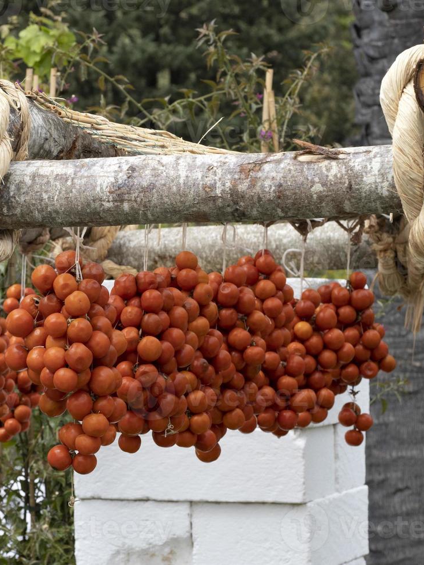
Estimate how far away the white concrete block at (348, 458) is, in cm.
311.7
